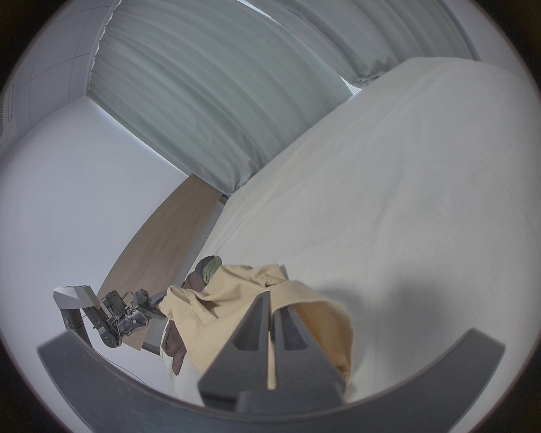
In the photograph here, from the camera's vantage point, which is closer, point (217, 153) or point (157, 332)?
point (157, 332)

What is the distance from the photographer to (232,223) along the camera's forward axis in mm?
810

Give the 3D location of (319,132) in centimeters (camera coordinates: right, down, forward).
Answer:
(25.8, -43.9, 67.6)

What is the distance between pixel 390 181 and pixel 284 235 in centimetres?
26.1

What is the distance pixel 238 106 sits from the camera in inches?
35.30

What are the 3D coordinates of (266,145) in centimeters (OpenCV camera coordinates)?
(-3.0, -57.1, 109.7)

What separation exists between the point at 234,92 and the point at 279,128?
42.0 cm

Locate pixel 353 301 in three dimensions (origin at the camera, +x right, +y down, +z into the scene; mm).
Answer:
(107, 107, 156)

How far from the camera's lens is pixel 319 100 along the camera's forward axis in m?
0.79

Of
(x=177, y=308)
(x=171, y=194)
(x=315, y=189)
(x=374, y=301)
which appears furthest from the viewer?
(x=171, y=194)

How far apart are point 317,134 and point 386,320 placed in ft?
2.64

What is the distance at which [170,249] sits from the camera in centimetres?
94.0

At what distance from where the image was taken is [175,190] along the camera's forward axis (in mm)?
1165

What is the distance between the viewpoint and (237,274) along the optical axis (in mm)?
265

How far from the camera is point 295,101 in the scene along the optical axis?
82.2 cm

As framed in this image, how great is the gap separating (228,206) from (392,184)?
1.21m

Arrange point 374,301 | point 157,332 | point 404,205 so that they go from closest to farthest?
point 374,301 → point 404,205 → point 157,332

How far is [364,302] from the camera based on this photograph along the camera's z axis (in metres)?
0.14

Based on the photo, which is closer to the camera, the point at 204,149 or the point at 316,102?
the point at 316,102

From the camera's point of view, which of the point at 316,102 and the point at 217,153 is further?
the point at 217,153

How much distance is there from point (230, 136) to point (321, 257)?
3.811ft

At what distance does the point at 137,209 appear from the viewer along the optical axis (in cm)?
93.1

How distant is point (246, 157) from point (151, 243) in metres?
1.00
